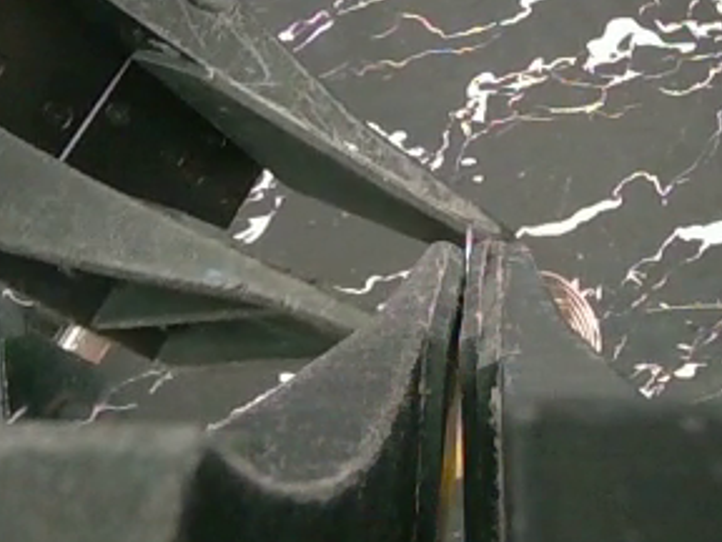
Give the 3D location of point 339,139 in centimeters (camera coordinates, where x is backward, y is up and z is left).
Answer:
(-19.3, 2.6, 0.4)

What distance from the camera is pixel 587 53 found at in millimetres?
508

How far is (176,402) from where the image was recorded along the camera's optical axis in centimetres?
49.1

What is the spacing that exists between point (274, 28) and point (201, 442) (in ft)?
1.858

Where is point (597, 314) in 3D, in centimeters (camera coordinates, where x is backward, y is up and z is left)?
(-44.3, -2.0, -10.8)

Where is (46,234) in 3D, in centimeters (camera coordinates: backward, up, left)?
(-18.1, 0.7, 5.3)

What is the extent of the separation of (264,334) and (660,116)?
1.044 feet

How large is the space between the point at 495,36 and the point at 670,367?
21.3 cm

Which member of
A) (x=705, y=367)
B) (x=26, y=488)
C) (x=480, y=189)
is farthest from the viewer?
(x=480, y=189)

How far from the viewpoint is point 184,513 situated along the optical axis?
0.038 m

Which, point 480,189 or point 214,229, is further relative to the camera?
point 480,189

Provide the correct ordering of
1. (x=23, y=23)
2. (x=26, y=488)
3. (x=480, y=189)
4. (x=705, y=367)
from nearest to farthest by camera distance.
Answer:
(x=26, y=488), (x=23, y=23), (x=705, y=367), (x=480, y=189)

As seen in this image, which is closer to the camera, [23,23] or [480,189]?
[23,23]

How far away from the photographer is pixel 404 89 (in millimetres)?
534

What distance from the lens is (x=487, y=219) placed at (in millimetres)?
198

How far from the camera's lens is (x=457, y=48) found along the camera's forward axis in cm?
53.6

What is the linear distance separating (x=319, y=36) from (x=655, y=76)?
197mm

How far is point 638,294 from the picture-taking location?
1.448ft

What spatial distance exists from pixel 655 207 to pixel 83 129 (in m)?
0.317

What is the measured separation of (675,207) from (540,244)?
0.067m

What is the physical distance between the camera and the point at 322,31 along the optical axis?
1.877ft

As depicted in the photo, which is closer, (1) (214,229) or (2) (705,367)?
(1) (214,229)

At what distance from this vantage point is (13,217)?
179 mm
